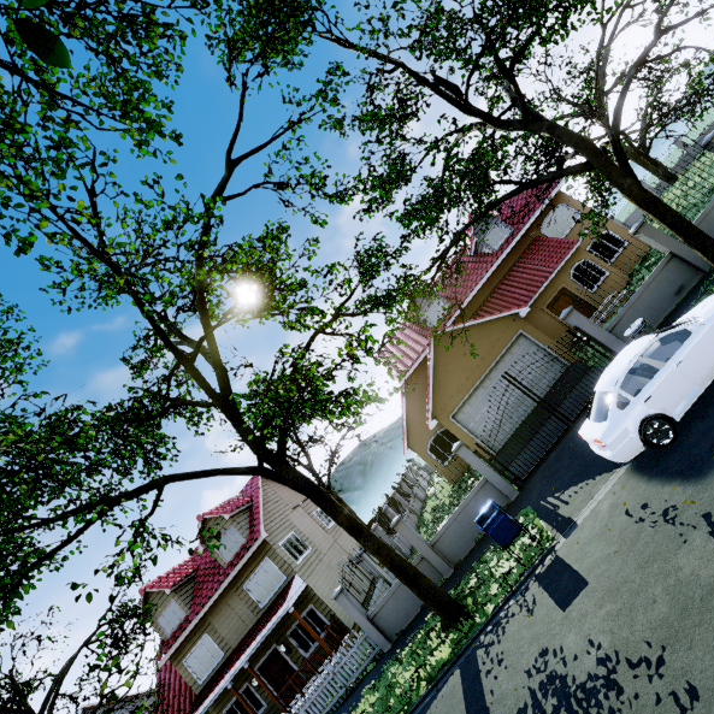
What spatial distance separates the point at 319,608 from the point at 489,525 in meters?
13.0

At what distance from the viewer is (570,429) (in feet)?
41.6

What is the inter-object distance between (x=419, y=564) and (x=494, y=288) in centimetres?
1636

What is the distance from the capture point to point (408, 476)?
3319 cm

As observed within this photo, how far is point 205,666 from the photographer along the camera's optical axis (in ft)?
64.8

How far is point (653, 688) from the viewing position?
14.9ft

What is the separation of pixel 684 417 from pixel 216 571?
21.1 meters

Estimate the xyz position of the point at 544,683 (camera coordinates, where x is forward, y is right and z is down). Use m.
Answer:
(6.09, 2.93, 5.06)

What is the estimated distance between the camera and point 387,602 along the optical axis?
44.5ft

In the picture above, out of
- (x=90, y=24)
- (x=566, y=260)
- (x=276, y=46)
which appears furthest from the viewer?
(x=566, y=260)

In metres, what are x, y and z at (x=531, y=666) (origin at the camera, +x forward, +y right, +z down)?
(6.63, 2.97, 5.22)

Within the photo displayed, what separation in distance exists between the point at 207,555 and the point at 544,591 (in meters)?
20.1

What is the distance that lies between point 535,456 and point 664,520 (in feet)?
25.1

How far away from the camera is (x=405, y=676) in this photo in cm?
1053

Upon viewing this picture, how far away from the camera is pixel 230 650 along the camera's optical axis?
19430 millimetres

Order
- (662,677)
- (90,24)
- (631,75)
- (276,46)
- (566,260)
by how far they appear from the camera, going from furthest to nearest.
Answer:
(566,260), (631,75), (276,46), (90,24), (662,677)

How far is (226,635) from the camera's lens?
769 inches

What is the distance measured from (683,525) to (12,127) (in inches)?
523

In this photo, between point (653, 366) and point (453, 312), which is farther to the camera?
point (453, 312)

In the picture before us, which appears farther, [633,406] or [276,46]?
[276,46]

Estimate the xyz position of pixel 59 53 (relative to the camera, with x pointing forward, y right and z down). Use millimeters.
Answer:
(1085, -843, -863)

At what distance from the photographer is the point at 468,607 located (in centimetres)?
1024

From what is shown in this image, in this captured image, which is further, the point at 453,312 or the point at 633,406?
the point at 453,312
